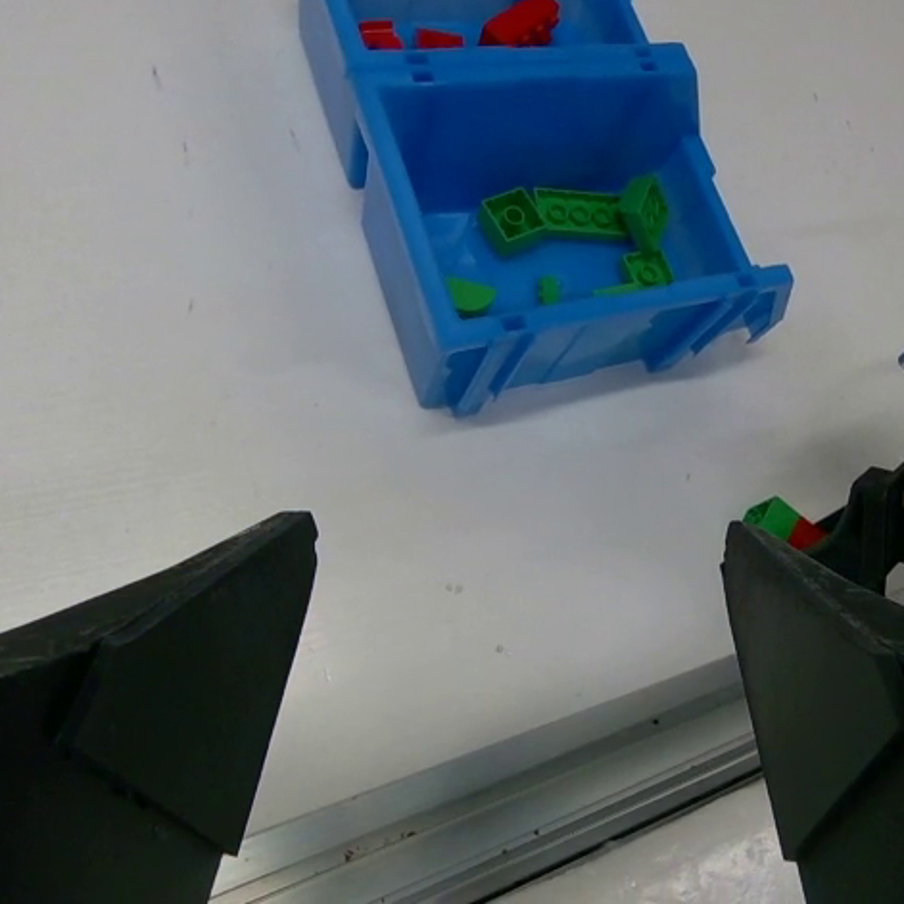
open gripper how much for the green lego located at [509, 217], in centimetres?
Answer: 3.7
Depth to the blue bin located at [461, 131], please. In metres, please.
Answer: 0.413
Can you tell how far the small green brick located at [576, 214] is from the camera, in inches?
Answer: 19.7
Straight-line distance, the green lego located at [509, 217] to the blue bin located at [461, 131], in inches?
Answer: 3.0
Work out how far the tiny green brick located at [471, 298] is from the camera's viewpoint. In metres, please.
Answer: 0.424
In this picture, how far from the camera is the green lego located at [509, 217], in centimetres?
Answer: 47.9
